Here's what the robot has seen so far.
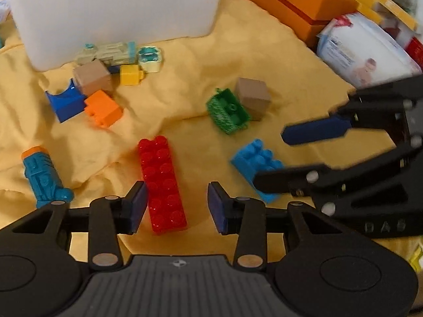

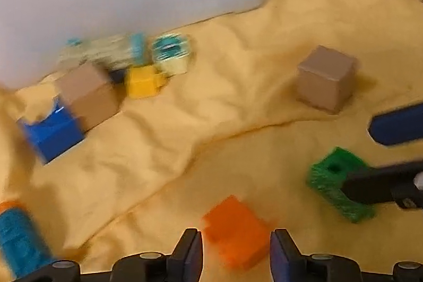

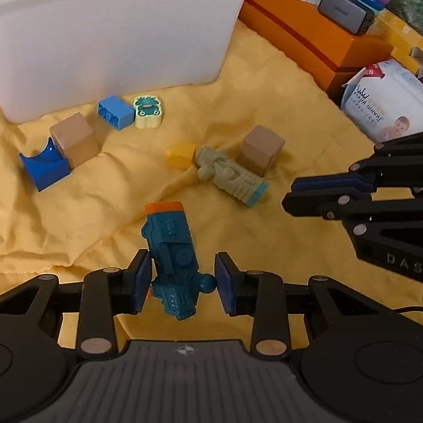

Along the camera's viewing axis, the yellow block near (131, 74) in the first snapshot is 23.9 cm out.
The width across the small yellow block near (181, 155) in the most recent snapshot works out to 2.2 cm.
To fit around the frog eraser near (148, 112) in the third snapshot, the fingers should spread 2.5 cm.
